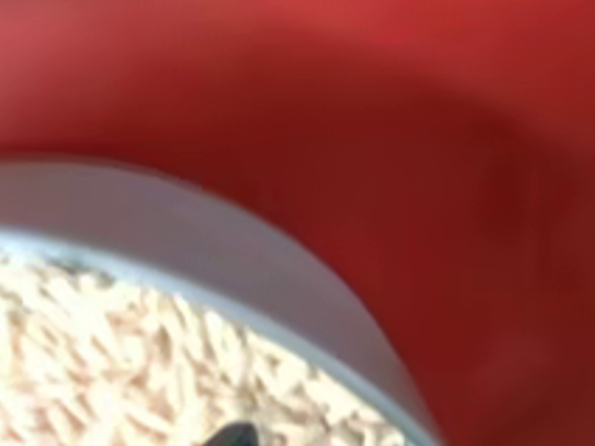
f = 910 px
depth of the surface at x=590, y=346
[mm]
The camera is 133 millimeters from the surface at x=590, y=346.
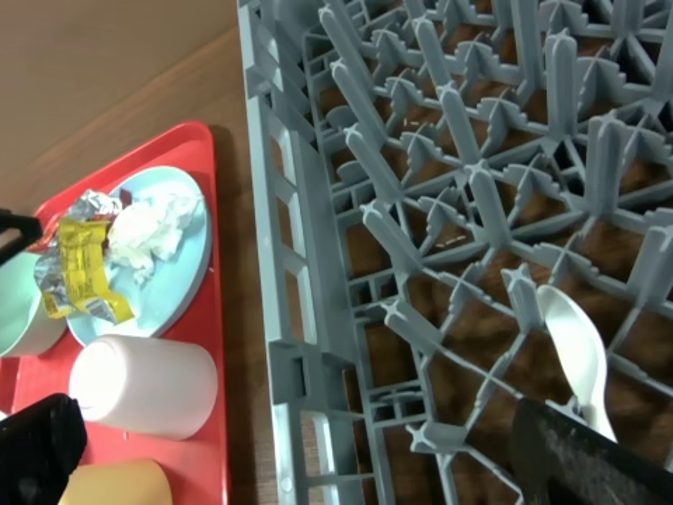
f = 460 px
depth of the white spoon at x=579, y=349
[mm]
The camera is 215 millimeters from the white spoon at x=579, y=349.
